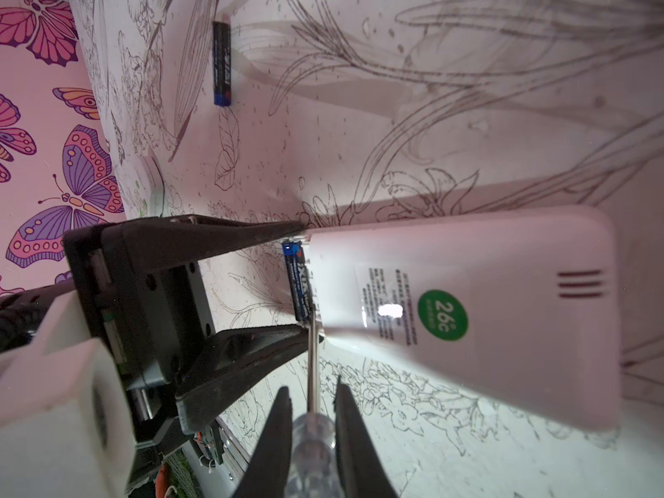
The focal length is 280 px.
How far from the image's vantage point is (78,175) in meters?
0.571

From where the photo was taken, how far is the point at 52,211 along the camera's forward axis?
0.546 meters

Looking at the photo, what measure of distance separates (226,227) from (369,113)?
7.9 cm

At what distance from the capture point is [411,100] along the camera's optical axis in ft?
0.324

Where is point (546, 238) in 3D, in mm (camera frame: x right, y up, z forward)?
(50, 2, 70)

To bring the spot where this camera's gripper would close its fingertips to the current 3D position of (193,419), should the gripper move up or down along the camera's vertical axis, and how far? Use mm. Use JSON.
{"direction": "down", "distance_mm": 26}

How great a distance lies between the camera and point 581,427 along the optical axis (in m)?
0.076

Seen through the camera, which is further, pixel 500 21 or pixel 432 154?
pixel 432 154

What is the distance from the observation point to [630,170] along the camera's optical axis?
69mm

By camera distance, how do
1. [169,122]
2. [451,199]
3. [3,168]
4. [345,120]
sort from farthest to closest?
[3,168]
[169,122]
[345,120]
[451,199]

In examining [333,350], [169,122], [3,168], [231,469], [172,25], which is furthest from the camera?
[3,168]

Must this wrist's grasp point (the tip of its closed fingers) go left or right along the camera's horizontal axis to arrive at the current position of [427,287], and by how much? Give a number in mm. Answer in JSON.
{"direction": "right", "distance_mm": 38}

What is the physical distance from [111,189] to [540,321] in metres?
0.798

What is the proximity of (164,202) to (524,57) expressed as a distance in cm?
38.1

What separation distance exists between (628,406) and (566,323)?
0.033m

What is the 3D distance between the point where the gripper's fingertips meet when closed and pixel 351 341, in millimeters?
35

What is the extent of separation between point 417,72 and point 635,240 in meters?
0.073

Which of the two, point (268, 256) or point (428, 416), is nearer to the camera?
point (428, 416)

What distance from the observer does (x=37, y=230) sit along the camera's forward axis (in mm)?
532

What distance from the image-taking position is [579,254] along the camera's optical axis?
0.220ft

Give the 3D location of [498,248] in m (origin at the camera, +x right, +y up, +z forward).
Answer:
(0.043, 0.000, 0.076)

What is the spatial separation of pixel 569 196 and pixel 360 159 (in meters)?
0.069

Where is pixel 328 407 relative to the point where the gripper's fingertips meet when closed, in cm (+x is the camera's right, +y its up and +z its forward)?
(0.5, -4.7, 8.8)

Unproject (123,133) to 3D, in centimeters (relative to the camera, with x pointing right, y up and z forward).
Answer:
(-33.2, 17.3, 42.0)

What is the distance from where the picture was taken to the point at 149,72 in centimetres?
27.4

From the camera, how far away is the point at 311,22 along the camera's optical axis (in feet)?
0.392
